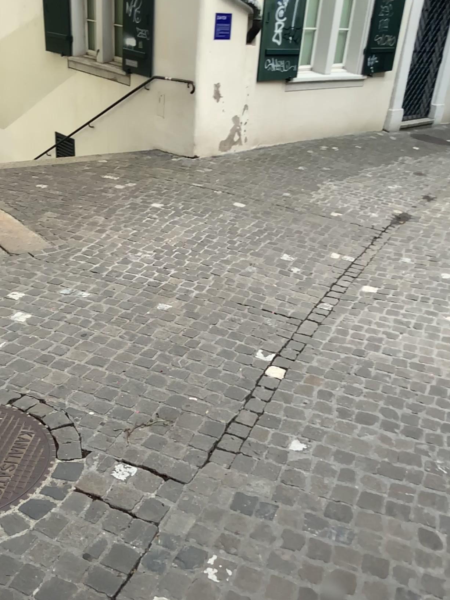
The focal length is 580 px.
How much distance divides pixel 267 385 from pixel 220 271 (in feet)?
4.87

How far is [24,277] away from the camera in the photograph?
3912 mm

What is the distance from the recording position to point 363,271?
4.57m

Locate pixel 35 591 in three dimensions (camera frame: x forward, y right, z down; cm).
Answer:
(172, -56, 86)

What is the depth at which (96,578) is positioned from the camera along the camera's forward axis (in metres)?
1.80

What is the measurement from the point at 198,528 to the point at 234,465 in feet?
1.29

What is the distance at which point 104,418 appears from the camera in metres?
2.57

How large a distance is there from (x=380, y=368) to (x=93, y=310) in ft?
5.61

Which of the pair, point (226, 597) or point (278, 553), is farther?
point (278, 553)

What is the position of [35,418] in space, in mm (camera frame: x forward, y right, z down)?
(2506, -813, 508)

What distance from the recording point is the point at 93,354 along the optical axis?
10.0 ft

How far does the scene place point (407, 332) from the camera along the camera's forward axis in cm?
366

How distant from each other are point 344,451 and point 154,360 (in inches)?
43.5

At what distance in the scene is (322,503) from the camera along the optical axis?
7.23 feet

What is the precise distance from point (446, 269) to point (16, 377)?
3411 millimetres

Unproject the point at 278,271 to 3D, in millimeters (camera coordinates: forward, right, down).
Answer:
(4432, 406, -212)

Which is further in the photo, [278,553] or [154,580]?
[278,553]

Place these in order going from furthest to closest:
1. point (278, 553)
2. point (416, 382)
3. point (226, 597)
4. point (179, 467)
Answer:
1. point (416, 382)
2. point (179, 467)
3. point (278, 553)
4. point (226, 597)

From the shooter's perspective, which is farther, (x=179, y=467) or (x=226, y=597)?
(x=179, y=467)

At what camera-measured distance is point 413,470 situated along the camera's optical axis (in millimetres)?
2421

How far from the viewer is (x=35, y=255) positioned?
14.1 feet

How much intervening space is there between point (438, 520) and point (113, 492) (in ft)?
3.95

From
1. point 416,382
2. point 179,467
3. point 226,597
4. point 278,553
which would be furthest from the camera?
point 416,382
